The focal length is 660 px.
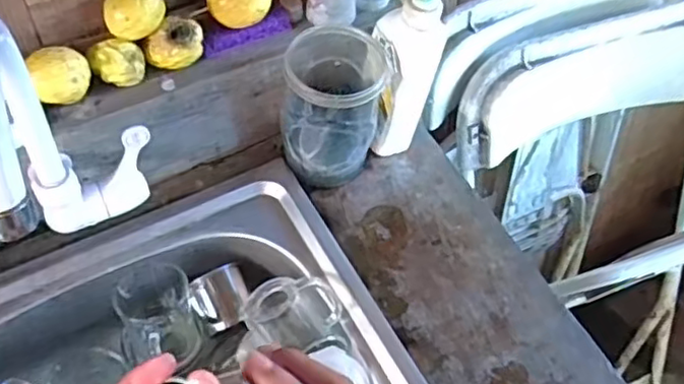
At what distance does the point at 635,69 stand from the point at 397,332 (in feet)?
1.896

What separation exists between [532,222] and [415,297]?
0.525 m

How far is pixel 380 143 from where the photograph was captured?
733 millimetres

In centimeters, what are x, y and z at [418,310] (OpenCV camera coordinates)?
(7.3, 11.4, 64.5)

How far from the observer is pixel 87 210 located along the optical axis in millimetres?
572

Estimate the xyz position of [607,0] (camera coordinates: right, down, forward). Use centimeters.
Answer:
(35.6, -25.8, 88.6)

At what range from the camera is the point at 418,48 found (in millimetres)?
623

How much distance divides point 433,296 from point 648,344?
0.859m

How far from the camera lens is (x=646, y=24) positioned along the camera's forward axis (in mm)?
908

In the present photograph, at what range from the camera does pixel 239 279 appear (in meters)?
0.697

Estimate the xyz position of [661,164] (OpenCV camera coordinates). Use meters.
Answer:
(0.652, -0.059, 1.370)

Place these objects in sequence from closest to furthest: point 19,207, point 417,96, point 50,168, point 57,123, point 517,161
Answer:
point 19,207
point 50,168
point 57,123
point 417,96
point 517,161

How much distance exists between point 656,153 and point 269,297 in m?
1.000

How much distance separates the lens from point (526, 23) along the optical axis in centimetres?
83.1

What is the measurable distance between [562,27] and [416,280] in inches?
16.16

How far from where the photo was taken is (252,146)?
736 millimetres

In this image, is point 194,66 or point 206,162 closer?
point 194,66

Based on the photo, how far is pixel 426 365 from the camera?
0.620 m

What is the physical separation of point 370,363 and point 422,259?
12.1 cm

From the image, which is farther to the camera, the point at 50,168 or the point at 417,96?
the point at 417,96

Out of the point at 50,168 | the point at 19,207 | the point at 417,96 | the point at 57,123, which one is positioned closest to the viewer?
the point at 19,207

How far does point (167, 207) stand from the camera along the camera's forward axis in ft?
2.249

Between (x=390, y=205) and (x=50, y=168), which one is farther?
(x=390, y=205)
